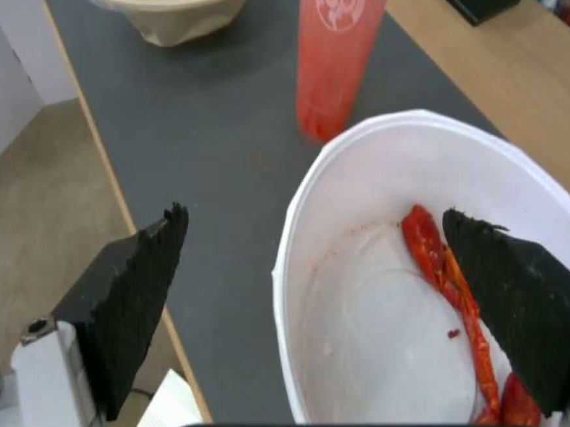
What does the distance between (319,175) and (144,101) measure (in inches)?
8.91

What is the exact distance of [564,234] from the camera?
0.725 feet

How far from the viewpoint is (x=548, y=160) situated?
0.360 meters

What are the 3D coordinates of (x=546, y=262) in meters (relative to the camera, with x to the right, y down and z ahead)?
(0.072, 0.010, 0.084)

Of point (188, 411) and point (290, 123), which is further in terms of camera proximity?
point (188, 411)

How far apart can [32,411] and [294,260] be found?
0.158 metres

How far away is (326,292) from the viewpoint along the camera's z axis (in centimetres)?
27.2

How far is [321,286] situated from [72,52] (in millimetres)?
339

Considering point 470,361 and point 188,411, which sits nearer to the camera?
point 470,361

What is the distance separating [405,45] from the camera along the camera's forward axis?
410mm

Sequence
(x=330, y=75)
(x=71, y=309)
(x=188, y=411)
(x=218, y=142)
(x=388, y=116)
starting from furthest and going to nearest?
(x=188, y=411)
(x=218, y=142)
(x=330, y=75)
(x=388, y=116)
(x=71, y=309)

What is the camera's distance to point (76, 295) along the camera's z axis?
0.077 m

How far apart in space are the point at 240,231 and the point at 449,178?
7.19 inches

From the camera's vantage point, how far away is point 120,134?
32.2 cm

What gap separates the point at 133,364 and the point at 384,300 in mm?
228

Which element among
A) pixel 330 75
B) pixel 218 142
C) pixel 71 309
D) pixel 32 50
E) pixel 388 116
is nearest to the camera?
pixel 71 309

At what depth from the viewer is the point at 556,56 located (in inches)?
17.76

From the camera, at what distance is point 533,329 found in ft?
0.266

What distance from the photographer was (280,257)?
18.2cm

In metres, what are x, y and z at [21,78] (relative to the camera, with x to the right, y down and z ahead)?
(-0.925, -0.355, 1.134)

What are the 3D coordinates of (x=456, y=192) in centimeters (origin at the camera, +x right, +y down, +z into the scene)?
(14.5, -1.3, 26.3)

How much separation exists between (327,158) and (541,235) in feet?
0.562
